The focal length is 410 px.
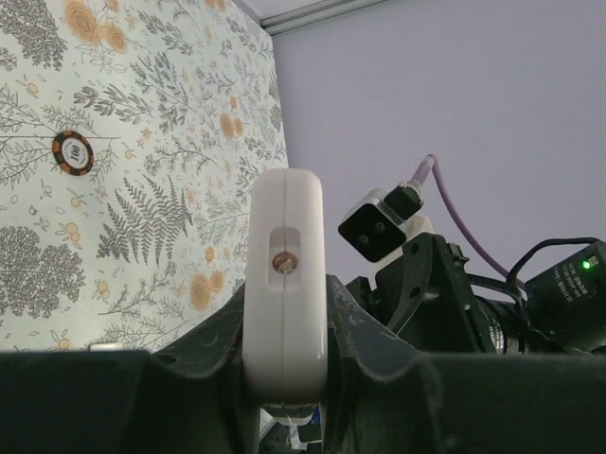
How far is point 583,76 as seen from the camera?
0.70m

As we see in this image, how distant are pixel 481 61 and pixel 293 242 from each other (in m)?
0.80

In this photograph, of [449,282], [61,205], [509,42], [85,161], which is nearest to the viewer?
[449,282]

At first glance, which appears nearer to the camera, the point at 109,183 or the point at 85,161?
the point at 85,161

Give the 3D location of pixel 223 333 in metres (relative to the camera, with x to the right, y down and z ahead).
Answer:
(-0.018, 0.024, 0.091)

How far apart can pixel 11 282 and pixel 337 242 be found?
0.63 meters

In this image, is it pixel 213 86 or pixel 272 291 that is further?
pixel 213 86

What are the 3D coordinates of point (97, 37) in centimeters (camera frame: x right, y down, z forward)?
(-20.3, -18.8, 40.0)

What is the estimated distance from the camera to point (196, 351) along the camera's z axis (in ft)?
0.27

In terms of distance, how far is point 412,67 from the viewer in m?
0.79

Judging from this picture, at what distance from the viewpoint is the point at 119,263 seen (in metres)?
0.39

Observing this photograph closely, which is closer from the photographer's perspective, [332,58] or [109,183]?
[109,183]

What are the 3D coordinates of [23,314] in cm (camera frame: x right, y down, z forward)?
(-20.8, 6.5, 29.8)

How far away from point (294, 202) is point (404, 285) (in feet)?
0.53

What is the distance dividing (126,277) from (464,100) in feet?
2.19

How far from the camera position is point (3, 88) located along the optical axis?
1.003 ft

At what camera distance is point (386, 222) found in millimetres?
289

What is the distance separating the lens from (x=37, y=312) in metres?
0.31

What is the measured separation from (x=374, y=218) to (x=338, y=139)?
590mm

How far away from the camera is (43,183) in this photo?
326 mm

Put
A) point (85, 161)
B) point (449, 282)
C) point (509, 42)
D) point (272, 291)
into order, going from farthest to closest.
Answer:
point (509, 42) > point (85, 161) > point (449, 282) > point (272, 291)

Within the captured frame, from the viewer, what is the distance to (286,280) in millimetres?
87

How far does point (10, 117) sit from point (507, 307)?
0.39 metres
